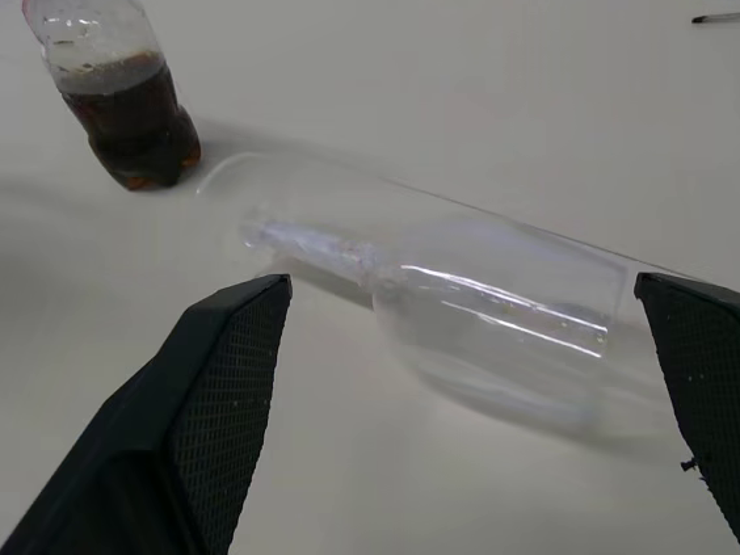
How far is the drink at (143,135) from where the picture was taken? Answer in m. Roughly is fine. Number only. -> 0.31
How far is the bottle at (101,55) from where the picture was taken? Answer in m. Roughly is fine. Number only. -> 0.28
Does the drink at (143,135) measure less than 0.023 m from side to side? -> no
